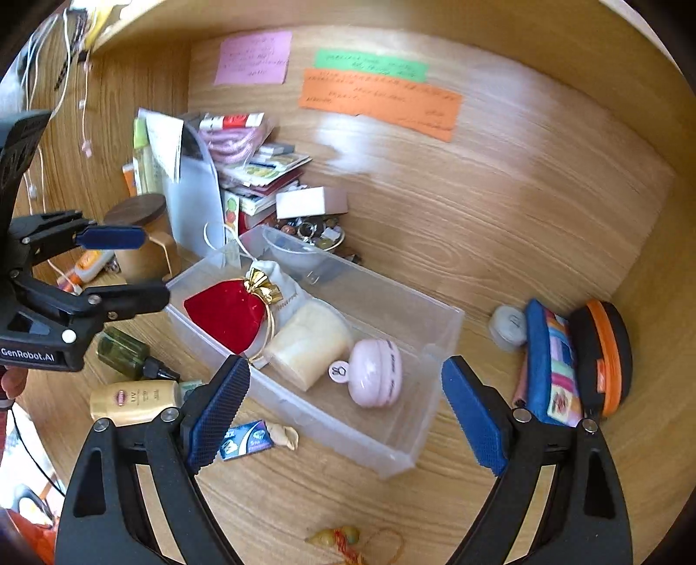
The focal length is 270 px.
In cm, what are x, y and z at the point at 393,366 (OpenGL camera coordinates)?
(3.9, -6.2, -20.5)

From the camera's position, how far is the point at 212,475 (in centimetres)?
16.5

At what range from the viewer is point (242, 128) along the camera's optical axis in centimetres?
29.3

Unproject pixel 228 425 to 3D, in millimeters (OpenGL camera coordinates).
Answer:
(-42, -49, -82)

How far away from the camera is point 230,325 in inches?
8.82

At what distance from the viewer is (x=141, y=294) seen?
0.12 m

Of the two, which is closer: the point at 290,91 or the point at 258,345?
the point at 258,345

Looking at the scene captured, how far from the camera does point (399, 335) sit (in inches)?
11.88

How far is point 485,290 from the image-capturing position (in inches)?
13.75

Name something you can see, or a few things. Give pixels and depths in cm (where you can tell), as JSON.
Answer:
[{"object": "red velvet pouch", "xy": [229, 315], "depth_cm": 23.0}, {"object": "small blue packet", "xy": [246, 443], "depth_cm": 18.9}, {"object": "gold sunscreen tube", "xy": [135, 402], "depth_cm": 17.0}, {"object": "clear plastic bin", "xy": [392, 452]}, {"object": "cream jar", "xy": [311, 343], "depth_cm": 21.8}, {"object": "pink round case", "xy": [376, 378], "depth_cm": 19.8}]

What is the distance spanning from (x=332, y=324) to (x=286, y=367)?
0.05 metres

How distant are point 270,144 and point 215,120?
8.9cm

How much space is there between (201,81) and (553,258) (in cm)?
62.5

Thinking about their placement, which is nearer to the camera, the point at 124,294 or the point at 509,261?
the point at 124,294

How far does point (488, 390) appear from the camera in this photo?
0.259ft

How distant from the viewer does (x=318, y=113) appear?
11.99 inches

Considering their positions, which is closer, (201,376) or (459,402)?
(459,402)

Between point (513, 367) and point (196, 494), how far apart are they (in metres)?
0.37
